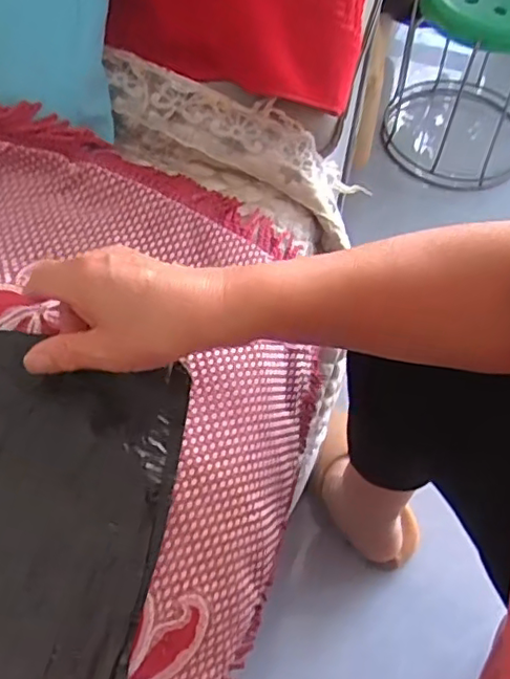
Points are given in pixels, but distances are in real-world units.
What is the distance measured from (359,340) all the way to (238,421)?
4.29 inches

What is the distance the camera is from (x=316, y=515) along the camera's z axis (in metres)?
0.809

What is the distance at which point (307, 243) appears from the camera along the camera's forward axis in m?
0.556

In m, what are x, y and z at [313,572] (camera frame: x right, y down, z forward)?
(0.075, 0.302, 0.802)

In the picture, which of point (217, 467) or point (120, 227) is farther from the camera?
point (120, 227)

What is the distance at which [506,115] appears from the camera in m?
1.204

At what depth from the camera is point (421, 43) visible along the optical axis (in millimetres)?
1152

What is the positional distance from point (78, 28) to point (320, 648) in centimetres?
72.4

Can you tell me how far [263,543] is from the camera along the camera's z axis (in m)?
0.426

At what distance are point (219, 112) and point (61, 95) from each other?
5.64 inches

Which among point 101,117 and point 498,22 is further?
point 498,22

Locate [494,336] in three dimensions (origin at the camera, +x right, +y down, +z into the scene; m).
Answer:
(0.145, -0.001, 0.376)

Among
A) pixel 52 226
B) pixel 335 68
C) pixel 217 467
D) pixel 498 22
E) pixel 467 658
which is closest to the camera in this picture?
pixel 217 467

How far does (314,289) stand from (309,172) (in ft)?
0.730

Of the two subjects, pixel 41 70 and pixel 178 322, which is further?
pixel 41 70

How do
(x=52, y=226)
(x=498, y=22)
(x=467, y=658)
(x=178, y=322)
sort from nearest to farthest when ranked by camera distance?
(x=178, y=322), (x=52, y=226), (x=467, y=658), (x=498, y=22)

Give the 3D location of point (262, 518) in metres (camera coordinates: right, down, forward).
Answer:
(0.006, 0.123, 0.429)

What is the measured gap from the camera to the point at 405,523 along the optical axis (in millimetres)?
786

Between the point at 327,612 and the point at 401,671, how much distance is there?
115 millimetres

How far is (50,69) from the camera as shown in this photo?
55.8 cm

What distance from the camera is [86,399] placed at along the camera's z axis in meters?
0.410

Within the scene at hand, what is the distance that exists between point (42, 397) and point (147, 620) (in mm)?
151

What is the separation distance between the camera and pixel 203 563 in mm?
390
